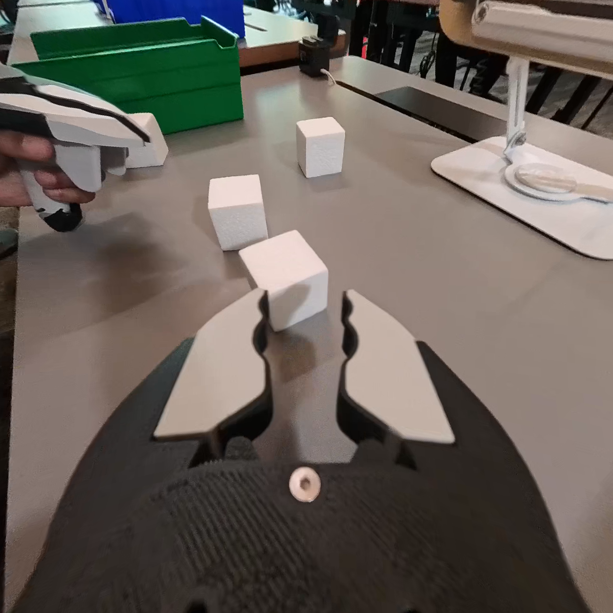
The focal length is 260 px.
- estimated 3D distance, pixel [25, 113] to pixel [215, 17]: 695 millimetres
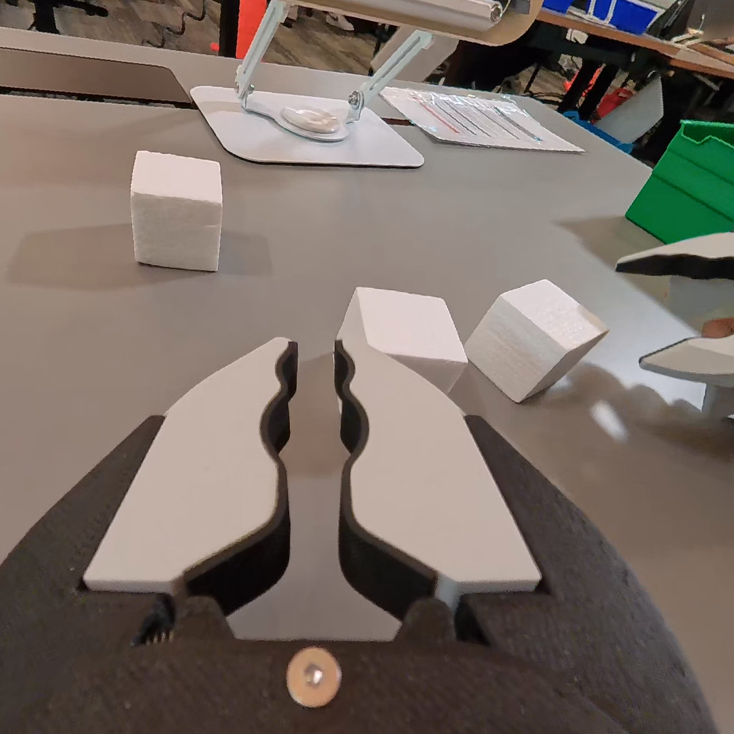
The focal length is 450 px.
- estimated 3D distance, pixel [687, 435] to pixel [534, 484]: 289 millimetres
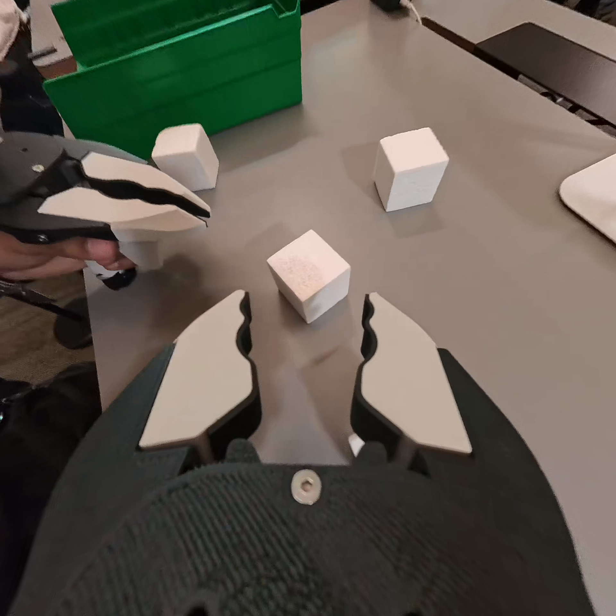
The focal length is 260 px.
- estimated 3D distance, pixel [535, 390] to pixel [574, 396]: 25 millimetres
